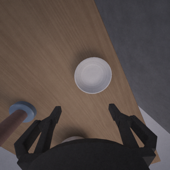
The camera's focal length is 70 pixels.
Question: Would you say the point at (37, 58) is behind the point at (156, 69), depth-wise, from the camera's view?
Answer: nope

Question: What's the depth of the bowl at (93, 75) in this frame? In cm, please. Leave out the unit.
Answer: 24.1

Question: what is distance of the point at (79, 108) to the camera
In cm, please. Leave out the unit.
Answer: 29.3

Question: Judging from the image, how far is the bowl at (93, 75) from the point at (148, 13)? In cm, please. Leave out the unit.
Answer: 28.8

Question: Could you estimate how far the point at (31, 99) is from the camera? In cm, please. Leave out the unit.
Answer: 27.2

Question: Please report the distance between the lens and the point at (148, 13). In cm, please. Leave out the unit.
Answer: 25.0

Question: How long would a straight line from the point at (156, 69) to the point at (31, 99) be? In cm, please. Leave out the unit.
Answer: 55.6

